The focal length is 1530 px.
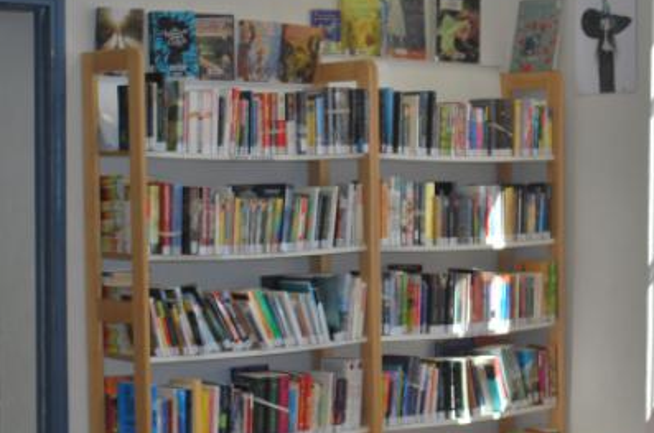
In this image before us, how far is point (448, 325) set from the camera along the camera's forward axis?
6655mm

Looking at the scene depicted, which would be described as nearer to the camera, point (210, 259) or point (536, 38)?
point (210, 259)

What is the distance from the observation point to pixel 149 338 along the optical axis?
5670mm

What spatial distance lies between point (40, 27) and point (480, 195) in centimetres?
203

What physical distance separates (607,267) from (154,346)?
2.28 m

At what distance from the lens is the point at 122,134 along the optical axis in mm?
5790

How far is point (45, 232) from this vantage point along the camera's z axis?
5.89m

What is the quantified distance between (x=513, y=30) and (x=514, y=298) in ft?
4.48

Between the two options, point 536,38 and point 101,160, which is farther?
point 536,38

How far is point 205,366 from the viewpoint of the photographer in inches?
251

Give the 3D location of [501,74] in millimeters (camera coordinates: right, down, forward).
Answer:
(837, -679, 7304)

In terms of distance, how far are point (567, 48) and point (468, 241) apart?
108 centimetres

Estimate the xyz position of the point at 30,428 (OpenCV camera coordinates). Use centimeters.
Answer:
(-117, 84, 608)

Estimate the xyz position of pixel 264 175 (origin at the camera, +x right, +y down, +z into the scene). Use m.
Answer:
(-0.27, -0.18, 6.55)

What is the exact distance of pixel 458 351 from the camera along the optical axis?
23.3ft

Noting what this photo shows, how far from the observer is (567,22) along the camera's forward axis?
7052mm

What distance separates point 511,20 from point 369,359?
197 cm

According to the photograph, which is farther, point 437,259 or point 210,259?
point 437,259

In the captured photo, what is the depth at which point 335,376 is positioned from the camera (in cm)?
629

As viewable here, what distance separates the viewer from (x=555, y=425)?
277 inches

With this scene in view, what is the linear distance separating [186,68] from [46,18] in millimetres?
601
